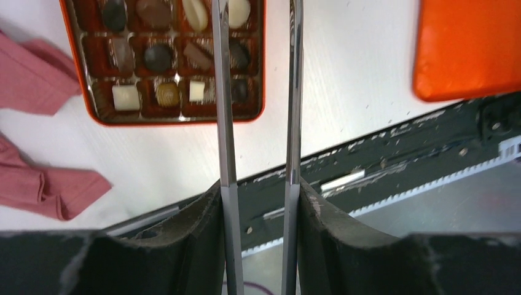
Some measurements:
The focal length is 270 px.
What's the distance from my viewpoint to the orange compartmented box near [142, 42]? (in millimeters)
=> I'd estimate 270 mm.
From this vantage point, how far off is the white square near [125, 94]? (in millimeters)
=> Around 280 mm.
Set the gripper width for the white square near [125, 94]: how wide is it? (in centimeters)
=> Probably around 2.6 cm.
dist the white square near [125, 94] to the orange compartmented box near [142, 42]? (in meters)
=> Somewhere around 0.057 m.
